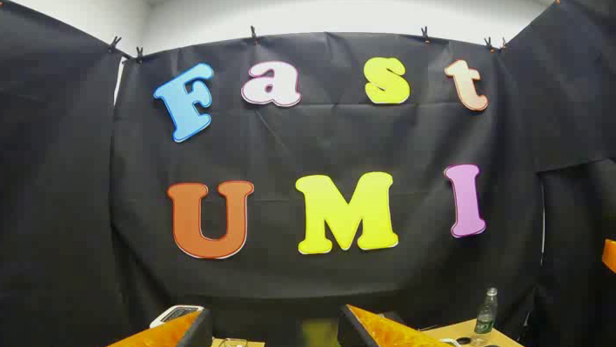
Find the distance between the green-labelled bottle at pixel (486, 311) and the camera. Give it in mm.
525
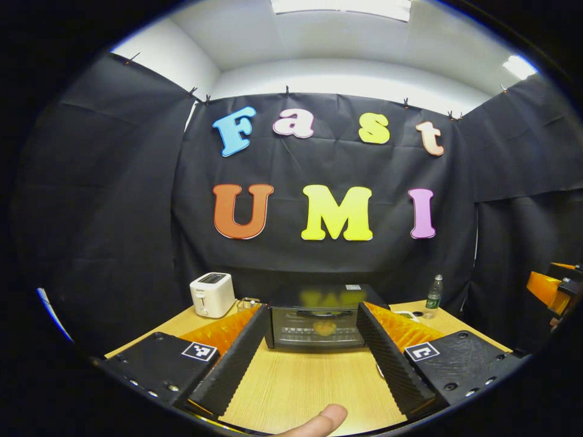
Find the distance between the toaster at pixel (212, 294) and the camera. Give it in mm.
578
